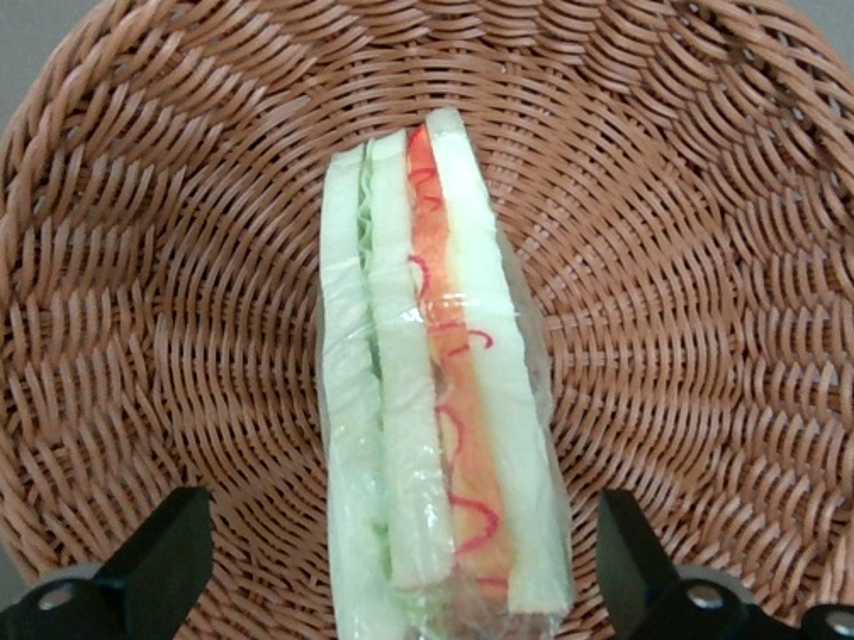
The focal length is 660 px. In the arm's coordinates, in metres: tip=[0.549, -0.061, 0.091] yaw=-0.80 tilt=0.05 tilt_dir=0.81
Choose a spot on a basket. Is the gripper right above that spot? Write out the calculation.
Basket: at (703, 204)
Where the gripper would land: (409, 499)
Offset right in the image ~ 0.100 m
Offset up in the image ~ 0.073 m
Image right, in the arm's axes = (cos(yaw), sin(yaw)) = (cos(-0.80), sin(-0.80)) = (0.697, -0.717)
Image up, in the arm's axes = (-sin(yaw), cos(yaw)) = (0.717, 0.697)
Move = offset right * image right + offset up * image up = 0.100 * (0.697, -0.717) + 0.073 * (0.717, 0.697) = (0.122, -0.021) m
Goal = tip + move = (0.549, -0.061) + (0.122, -0.021) = (0.671, -0.082) m
Length of the move = sqrt(0.122**2 + (-0.021)**2) = 0.124 m
Lined up (within 0.02 m)? 0.124 >= 0.02, so no
